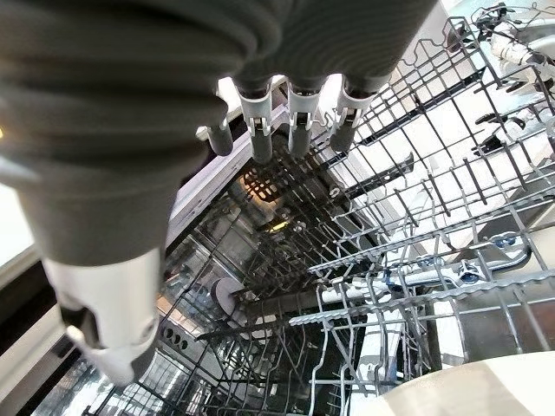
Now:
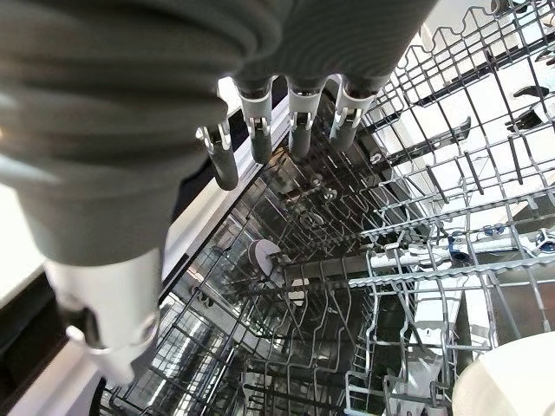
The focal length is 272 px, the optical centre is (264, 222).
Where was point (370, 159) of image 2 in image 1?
[330, 193]
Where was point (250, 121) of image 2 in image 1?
on the gripper
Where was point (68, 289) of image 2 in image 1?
on the gripper
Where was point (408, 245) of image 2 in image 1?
[352, 279]
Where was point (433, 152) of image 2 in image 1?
[384, 185]
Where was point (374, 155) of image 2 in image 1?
[333, 189]
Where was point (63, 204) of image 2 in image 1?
on the gripper
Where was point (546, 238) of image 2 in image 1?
[465, 269]
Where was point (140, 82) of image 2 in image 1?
on the gripper
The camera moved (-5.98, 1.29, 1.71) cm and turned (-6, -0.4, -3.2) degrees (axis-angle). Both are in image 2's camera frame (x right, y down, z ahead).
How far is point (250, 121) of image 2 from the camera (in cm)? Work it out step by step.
Same point in image 1: it moves with the camera, so can't triangulate
Depth by eye ≈ 16.0 cm
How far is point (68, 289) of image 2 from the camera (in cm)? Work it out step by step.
Same point in image 1: it moves with the camera, so can't triangulate
Depth by eye ≈ 6.1 cm
